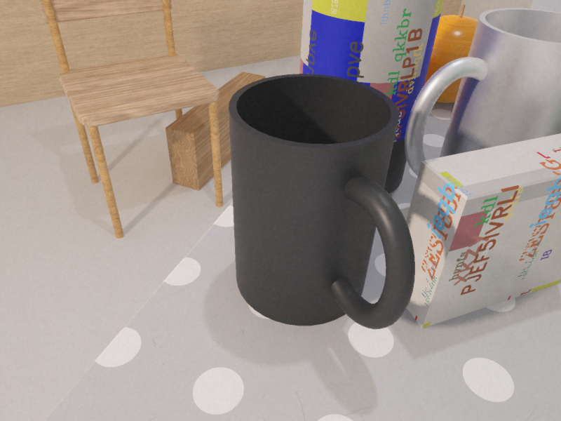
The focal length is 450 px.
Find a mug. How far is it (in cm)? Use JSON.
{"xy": [313, 198], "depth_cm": 16.7}
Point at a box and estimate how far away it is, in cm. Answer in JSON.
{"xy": [485, 227], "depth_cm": 18.2}
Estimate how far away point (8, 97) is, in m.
2.340
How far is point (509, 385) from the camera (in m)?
0.191
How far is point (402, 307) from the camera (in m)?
0.160
